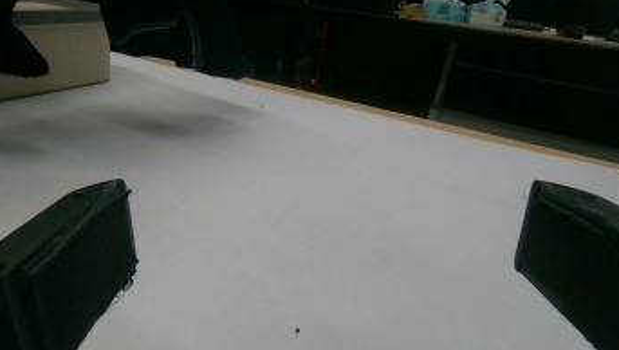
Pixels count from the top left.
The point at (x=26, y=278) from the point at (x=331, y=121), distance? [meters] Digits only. 0.406
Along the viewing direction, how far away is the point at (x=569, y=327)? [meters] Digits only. 0.199
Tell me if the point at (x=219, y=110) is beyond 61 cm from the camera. No.
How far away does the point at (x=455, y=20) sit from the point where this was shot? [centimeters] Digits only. 126.4
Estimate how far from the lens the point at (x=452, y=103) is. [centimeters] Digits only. 173.2
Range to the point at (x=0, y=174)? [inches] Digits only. 10.4
